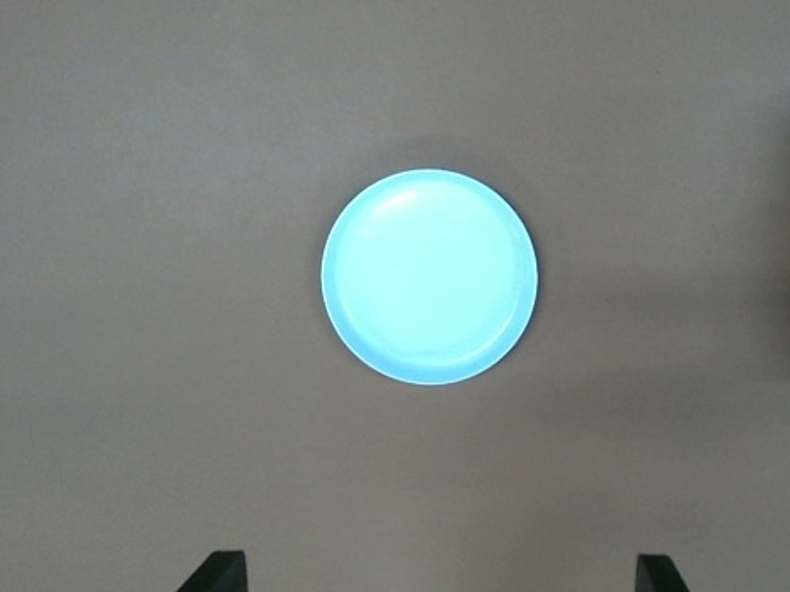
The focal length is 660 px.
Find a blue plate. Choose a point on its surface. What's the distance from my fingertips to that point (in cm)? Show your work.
Where the fingertips would meet: pixel (440, 591), depth ≈ 16.4 cm
Blue plate: pixel (429, 262), depth ≈ 57.9 cm
Ahead = object depth - fingertip depth = 57.9 - 16.4 = 41.5 cm
Right of the fingertips ≈ -3.5 cm
Down from the fingertips ≈ -13.2 cm
Total distance = sqrt(ahead^2 + right^2 + down^2) = sqrt(41.5^2 + (-3.5)^2 + (-13.2)^2) = 43.7 cm
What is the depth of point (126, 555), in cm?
63.8
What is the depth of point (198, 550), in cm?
63.6
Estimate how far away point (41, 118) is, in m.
0.558
